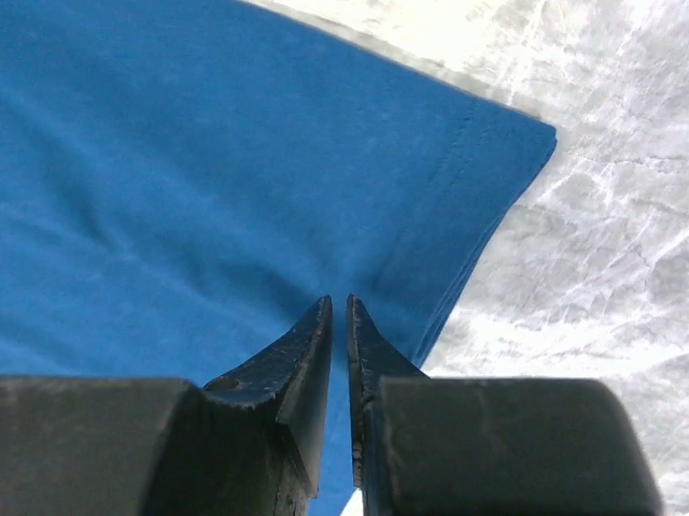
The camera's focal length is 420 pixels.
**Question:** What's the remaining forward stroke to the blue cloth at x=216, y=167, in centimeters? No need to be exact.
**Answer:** Approximately 4cm.

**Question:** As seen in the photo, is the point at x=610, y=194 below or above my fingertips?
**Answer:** In the photo, the point at x=610, y=194 is above the fingertips.

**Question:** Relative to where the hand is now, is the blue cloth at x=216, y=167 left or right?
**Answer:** Left, as far as I can tell.

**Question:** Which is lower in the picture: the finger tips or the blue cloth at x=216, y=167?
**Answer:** In the picture, the finger tips appear lower than the blue cloth at x=216, y=167.

